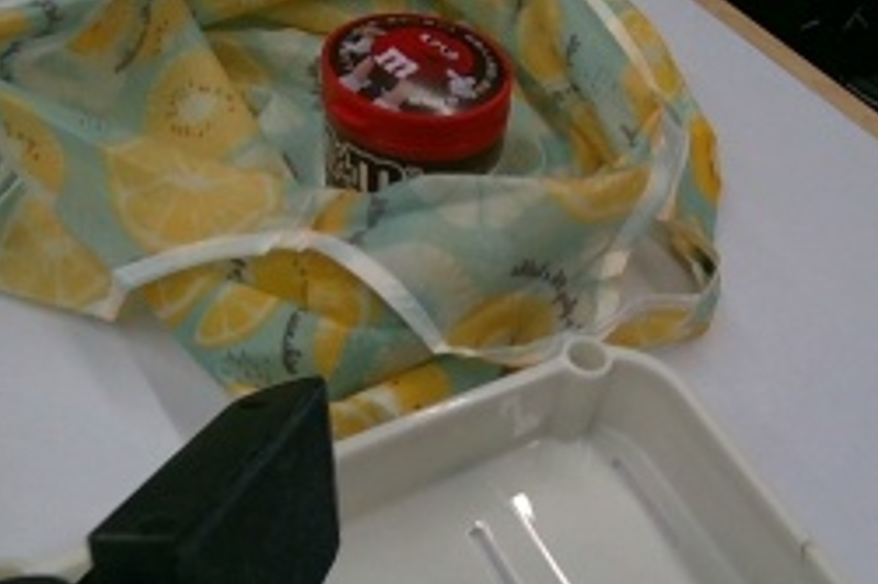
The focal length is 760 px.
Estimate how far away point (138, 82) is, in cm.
29.1
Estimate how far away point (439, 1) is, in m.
0.37
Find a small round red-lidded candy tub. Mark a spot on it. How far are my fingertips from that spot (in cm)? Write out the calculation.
Where the fingertips would meet: pixel (611, 407), depth ~ 11.2 cm
Small round red-lidded candy tub: pixel (414, 75), depth ~ 24.8 cm
Forward = object depth - fingertip depth = 24.8 - 11.2 = 13.6 cm
Right of the fingertips ~ -5.3 cm
Down from the fingertips ~ -10.1 cm
Total distance = sqrt(forward**2 + right**2 + down**2) = sqrt(13.6**2 + (-5.3)**2 + (-10.1)**2) = 17.7 cm
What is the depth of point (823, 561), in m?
0.21
